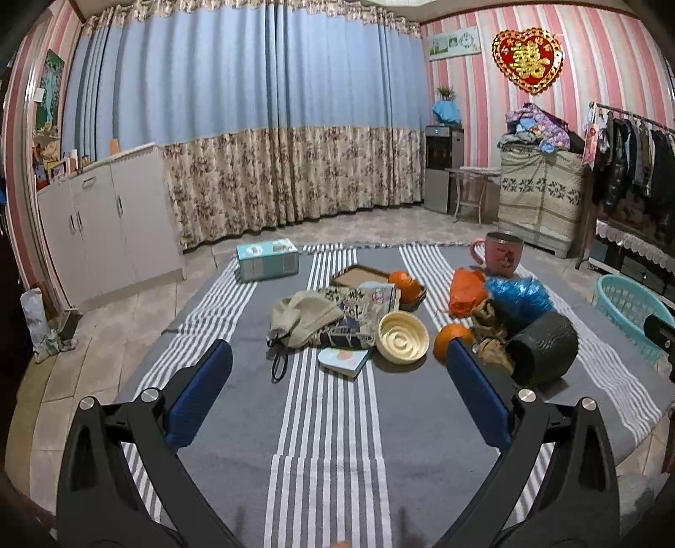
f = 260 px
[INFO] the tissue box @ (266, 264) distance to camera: 44.3 centimeters.
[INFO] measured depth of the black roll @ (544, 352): 17.6 centimeters.
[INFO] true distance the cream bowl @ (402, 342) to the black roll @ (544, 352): 15.6 centimeters.
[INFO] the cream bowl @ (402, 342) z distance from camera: 27.4 centimeters.
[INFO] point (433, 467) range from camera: 14.6 centimeters.
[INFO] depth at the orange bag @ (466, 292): 34.6 centimeters.
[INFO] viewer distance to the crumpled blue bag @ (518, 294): 24.9 centimeters.
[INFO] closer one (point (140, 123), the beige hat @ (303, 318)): The beige hat @ (303, 318).
